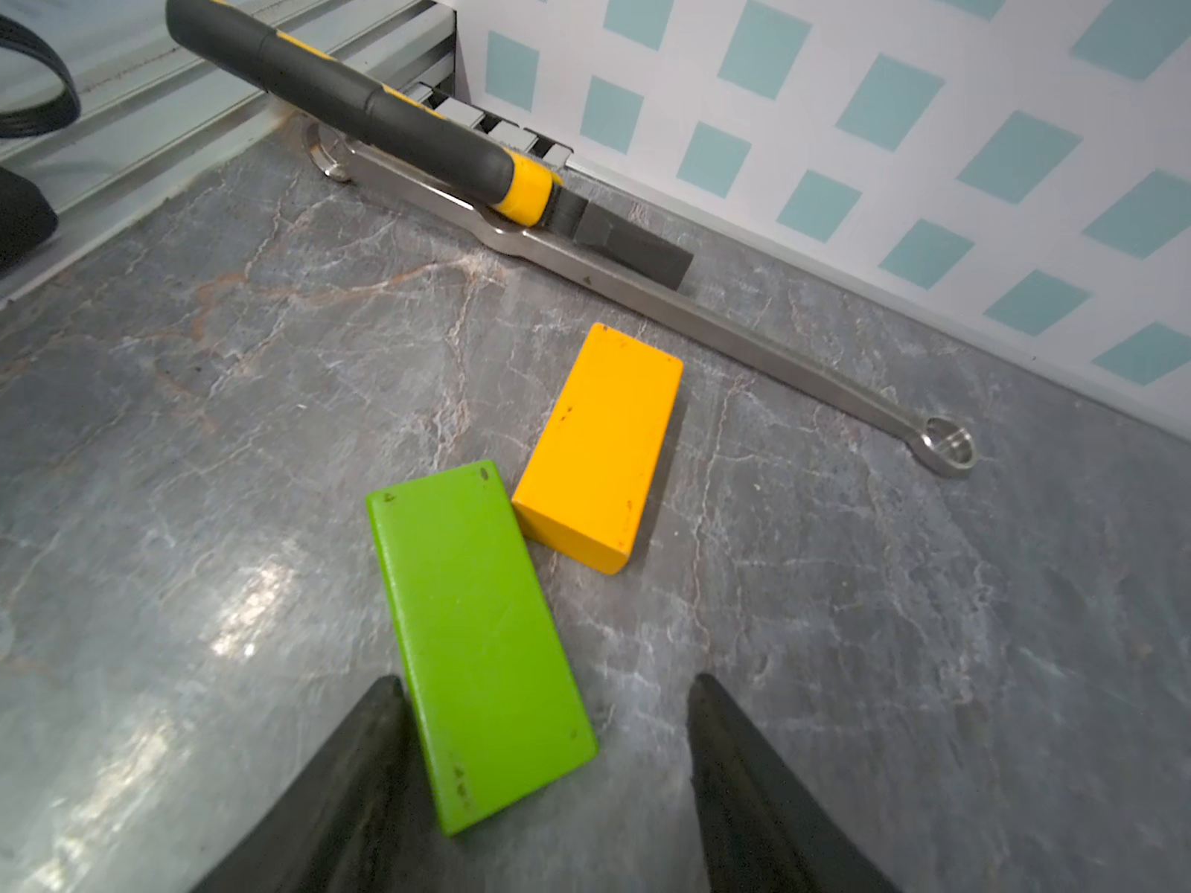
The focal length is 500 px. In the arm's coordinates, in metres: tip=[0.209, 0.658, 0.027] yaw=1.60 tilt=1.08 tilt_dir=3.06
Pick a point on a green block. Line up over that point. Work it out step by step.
Green block: pixel (476, 641)
Where the gripper would land: (551, 718)
Error right in the image ≈ -0.016 m
Error up in the image ≈ 0.011 m
Image right, in the arm's axes = (cos(yaw), sin(yaw)) = (cos(1.60), sin(1.60)) = (-0.029, 1.000)
Image up, in the arm's axes = (-sin(yaw), cos(yaw)) = (-1.000, -0.029)
Move = error right * image right + error up * image up = -0.016 * (-0.029, 1.000) + 0.011 * (-1.000, -0.029) = (-0.011, -0.016) m
Goal = tip + move = (0.209, 0.658) + (-0.011, -0.016) = (0.198, 0.642) m
Distance to move = sqrt((-0.011)^2 + (-0.016)^2) = 0.019 m
Lined up before the move (within 0.02 m)? 0.019 < 0.02, so yes
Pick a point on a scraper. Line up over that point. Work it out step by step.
Scraper: pixel (385, 117)
Where the gripper would land: (551, 718)
Error right in the image ≈ -0.057 m
Error up in the image ≈ 0.144 m
Image right, in the arm's axes = (cos(yaw), sin(yaw)) = (cos(1.60), sin(1.60)) = (-0.029, 1.000)
Image up, in the arm's axes = (-sin(yaw), cos(yaw)) = (-1.000, -0.029)
Move = error right * image right + error up * image up = -0.057 * (-0.029, 1.000) + 0.144 * (-1.000, -0.029) = (-0.142, -0.061) m
Goal = tip + move = (0.209, 0.658) + (-0.142, -0.061) = (0.067, 0.597) m
Distance to move = sqrt((-0.142)^2 + (-0.061)^2) = 0.155 m
Lined up before the move (within 0.02 m)? 0.155 >= 0.02, so no
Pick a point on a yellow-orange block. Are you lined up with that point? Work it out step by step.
Yellow-orange block: pixel (599, 446)
Where the gripper would land: (551, 718)
Error right in the image ≈ 0.011 m
Error up in the image ≈ 0.056 m
Image right, in the arm's axes = (cos(yaw), sin(yaw)) = (cos(1.60), sin(1.60)) = (-0.029, 1.000)
Image up, in the arm's axes = (-sin(yaw), cos(yaw)) = (-1.000, -0.029)
Move = error right * image right + error up * image up = 0.011 * (-0.029, 1.000) + 0.056 * (-1.000, -0.029) = (-0.056, 0.009) m
Goal = tip + move = (0.209, 0.658) + (-0.056, 0.009) = (0.153, 0.667) m
Distance to move = sqrt((-0.056)^2 + 0.009^2) = 0.057 m
Lined up (within 0.02 m)? 0.057 >= 0.02, so no
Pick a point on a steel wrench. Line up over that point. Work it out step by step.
Steel wrench: pixel (733, 341)
Where the gripper would land: (551, 718)
Error right in the image ≈ 0.060 m
Error up in the image ≈ 0.104 m
Image right, in the arm's axes = (cos(yaw), sin(yaw)) = (cos(1.60), sin(1.60)) = (-0.029, 1.000)
Image up, in the arm's axes = (-sin(yaw), cos(yaw)) = (-1.000, -0.029)
Move = error right * image right + error up * image up = 0.060 * (-0.029, 1.000) + 0.104 * (-1.000, -0.029) = (-0.106, 0.057) m
Goal = tip + move = (0.209, 0.658) + (-0.106, 0.057) = (0.103, 0.715) m
Distance to move = sqrt((-0.106)^2 + 0.057^2) = 0.120 m
Lined up before the move (within 0.02 m)? 0.120 >= 0.02, so no
